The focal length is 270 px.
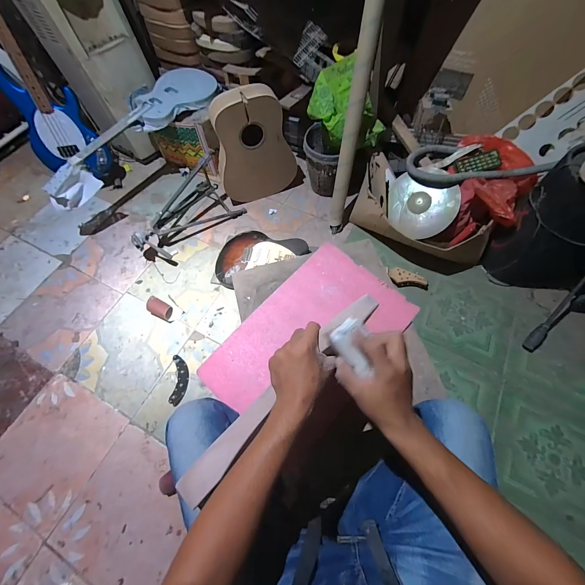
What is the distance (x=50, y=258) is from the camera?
53.22 inches

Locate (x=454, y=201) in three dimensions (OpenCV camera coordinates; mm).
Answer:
(635, -356, 1075)

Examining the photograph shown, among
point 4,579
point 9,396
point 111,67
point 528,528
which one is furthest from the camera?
point 111,67

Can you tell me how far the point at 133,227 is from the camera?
1.403 m

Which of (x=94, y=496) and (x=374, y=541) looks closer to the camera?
(x=374, y=541)

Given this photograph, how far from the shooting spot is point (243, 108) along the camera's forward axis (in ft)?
3.532

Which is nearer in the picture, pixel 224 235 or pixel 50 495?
pixel 50 495

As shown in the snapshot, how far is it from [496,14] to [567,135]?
0.534 metres

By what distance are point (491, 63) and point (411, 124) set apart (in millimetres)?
351

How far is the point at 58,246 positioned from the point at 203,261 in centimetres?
76.6

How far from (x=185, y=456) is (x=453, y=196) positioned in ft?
3.962

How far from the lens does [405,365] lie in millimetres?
371

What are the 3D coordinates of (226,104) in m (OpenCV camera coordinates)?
(-0.260, -0.736, 1.071)

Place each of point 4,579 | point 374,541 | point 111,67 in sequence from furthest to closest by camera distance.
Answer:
point 111,67, point 4,579, point 374,541

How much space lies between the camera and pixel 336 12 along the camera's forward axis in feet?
3.811

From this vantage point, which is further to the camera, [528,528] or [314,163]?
[314,163]

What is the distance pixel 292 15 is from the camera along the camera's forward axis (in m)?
1.137

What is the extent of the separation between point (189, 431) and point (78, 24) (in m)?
1.631

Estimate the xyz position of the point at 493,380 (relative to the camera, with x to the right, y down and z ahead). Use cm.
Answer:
(76.5, 33.4, 104.3)

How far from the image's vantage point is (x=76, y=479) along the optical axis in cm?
94.9

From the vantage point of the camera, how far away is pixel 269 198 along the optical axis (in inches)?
59.06

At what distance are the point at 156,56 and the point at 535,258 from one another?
210.4 centimetres

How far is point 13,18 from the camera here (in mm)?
1335
